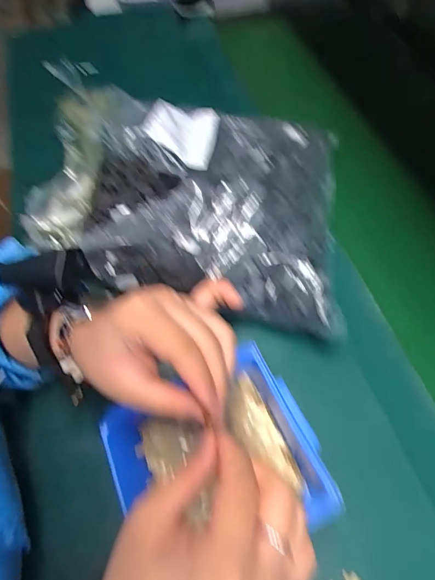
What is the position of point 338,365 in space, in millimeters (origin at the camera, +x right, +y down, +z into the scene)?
(112, 70, 340)

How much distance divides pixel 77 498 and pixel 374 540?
240mm

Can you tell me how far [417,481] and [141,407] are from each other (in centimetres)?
23.3

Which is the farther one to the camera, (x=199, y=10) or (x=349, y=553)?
(x=199, y=10)

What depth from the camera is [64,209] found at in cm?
39.5

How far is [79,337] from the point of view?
260 millimetres

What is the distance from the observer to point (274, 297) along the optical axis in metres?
0.330

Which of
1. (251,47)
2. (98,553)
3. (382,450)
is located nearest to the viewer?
(98,553)

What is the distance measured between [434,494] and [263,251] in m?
0.236

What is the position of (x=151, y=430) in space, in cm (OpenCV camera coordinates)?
(-5.5, 11.6, 30.4)

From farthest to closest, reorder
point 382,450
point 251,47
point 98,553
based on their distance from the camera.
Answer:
point 251,47 → point 382,450 → point 98,553

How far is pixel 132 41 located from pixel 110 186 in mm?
500

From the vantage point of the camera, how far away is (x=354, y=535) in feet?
0.962

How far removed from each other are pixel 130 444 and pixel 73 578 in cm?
9.6

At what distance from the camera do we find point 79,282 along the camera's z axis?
0.884 feet

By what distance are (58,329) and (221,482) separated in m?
0.156

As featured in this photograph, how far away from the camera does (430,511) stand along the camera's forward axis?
0.285 metres

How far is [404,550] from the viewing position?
27.9cm

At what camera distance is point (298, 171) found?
13.95 inches

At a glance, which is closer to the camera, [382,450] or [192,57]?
[382,450]

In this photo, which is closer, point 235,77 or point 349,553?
point 349,553

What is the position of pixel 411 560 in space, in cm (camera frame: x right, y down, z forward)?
(14.5, 20.2, 27.5)

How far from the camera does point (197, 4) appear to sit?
634 mm
